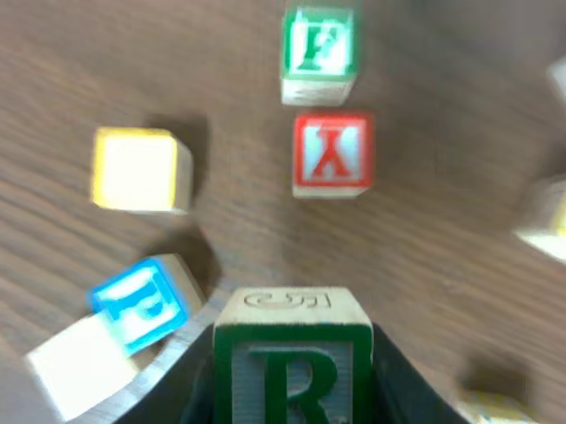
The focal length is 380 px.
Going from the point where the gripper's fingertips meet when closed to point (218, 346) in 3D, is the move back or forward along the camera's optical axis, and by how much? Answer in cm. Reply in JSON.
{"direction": "back", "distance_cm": 2.1}

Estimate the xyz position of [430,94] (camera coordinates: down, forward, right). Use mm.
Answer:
(-57, 185, 72)

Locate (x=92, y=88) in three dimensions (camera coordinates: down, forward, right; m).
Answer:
(-0.061, 0.187, -0.094)

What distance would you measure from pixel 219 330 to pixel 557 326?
17.5 centimetres

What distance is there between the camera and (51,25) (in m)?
0.190

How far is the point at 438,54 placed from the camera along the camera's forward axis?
0.186 meters

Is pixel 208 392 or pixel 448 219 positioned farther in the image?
pixel 448 219

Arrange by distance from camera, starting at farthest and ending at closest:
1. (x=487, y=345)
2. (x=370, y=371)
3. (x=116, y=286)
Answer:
1. (x=487, y=345)
2. (x=116, y=286)
3. (x=370, y=371)

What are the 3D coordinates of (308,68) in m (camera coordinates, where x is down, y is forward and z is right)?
(-0.058, 0.156, 0.010)

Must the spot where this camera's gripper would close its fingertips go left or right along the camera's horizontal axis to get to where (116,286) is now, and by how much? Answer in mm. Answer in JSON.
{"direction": "left", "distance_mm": 65}

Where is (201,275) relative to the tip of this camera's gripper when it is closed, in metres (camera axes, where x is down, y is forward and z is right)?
(-0.004, 0.085, -0.038)

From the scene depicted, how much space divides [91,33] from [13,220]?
0.099 m

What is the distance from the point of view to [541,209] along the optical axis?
0.564 ft

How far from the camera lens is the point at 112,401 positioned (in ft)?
0.577

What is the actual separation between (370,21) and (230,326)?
17.1cm

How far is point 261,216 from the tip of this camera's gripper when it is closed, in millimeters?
93

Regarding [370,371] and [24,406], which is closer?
[370,371]

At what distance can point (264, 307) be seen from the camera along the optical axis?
0.274ft

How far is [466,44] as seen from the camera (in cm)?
18.6

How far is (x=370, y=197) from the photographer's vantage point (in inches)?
7.15

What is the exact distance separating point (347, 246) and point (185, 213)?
0.253 feet

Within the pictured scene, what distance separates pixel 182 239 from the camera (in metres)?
0.181

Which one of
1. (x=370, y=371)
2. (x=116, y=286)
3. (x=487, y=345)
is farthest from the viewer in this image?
(x=487, y=345)

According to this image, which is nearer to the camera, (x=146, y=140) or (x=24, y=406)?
(x=146, y=140)

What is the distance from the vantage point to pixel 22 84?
0.617 ft

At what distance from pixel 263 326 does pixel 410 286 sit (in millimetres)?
123

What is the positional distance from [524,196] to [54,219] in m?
0.224
